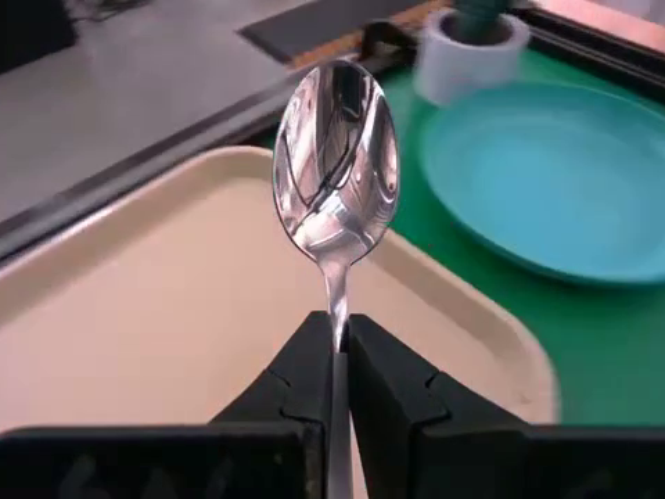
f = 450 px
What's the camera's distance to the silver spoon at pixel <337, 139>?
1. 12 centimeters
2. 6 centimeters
1

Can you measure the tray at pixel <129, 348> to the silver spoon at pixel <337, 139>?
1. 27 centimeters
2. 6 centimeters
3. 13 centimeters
1

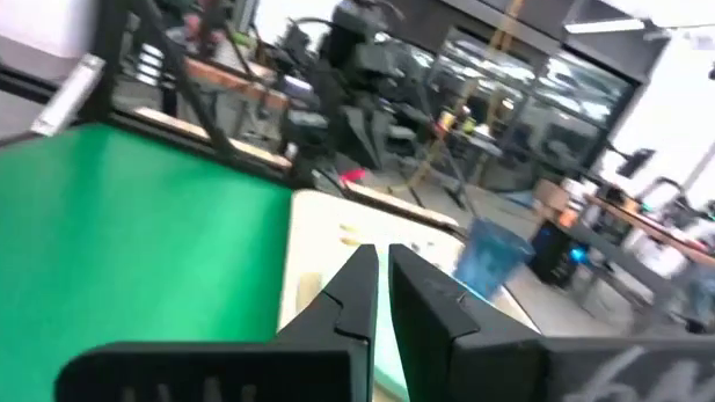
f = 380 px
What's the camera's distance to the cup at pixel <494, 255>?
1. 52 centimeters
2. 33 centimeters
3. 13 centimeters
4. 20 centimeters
1

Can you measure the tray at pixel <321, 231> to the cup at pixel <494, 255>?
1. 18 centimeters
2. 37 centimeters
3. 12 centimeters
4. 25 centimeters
4

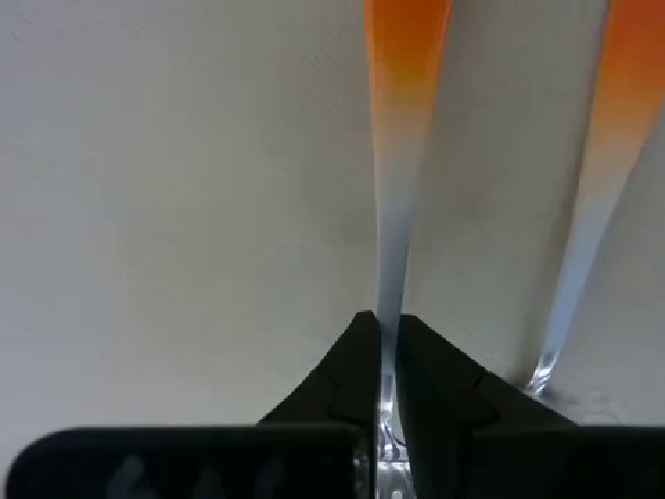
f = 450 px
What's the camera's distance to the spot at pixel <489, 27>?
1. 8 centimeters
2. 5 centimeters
1

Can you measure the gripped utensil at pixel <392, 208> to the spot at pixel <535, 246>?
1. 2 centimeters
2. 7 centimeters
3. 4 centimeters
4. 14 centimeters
3

